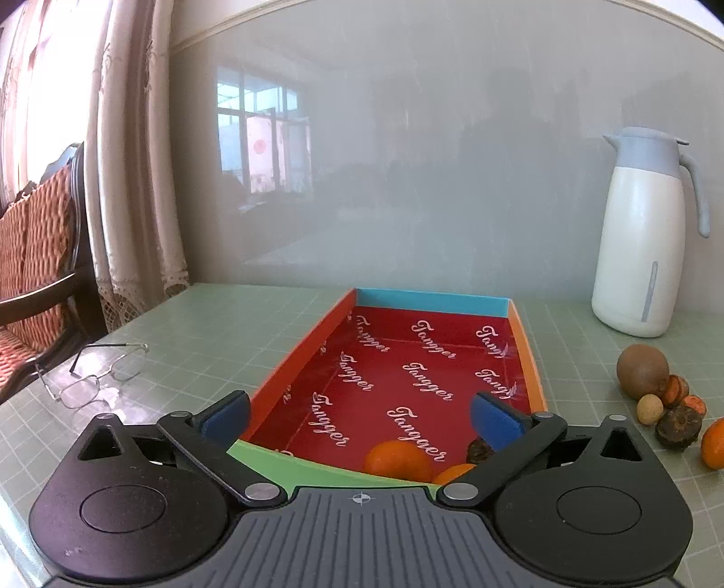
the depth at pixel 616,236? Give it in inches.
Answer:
About 12.8 inches.
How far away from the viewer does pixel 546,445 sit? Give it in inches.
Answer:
It's roughly 2.9 inches from the lens.
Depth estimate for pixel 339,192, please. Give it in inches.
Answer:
Estimated at 20.3 inches.
